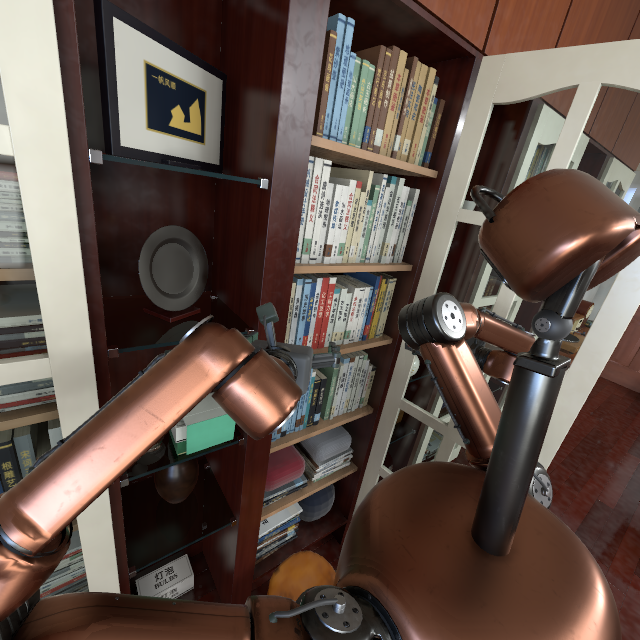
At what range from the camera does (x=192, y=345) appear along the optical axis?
33.5 cm

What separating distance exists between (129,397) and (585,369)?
40.22 inches

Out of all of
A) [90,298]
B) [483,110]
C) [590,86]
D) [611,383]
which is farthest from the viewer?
[611,383]

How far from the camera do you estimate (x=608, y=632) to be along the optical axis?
382 millimetres

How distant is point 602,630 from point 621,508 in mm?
2633

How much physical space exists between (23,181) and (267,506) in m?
1.208

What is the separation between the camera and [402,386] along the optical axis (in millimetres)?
1232

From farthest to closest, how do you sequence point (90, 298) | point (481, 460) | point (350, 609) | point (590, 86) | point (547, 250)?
1. point (590, 86)
2. point (481, 460)
3. point (90, 298)
4. point (350, 609)
5. point (547, 250)

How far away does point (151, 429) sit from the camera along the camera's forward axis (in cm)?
31.6

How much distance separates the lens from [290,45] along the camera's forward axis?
0.608 meters

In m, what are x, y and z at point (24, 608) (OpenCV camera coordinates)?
(-0.291, 0.284, 0.321)

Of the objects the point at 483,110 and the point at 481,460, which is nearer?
the point at 481,460

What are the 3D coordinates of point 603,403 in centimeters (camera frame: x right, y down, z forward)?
(306.1, 90.1, 351.9)

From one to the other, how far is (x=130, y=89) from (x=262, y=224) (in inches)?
12.65

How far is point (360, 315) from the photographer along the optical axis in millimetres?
1114

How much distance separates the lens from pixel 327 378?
1193mm

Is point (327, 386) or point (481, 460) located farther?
point (327, 386)

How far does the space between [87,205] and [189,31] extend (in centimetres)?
55.5

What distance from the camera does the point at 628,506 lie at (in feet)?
7.255

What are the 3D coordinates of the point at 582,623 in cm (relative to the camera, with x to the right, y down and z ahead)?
(30.6, 35.3, 38.0)

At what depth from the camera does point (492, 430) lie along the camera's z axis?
0.614 meters

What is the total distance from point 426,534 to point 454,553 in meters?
0.040

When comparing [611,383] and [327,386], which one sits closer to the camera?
[327,386]
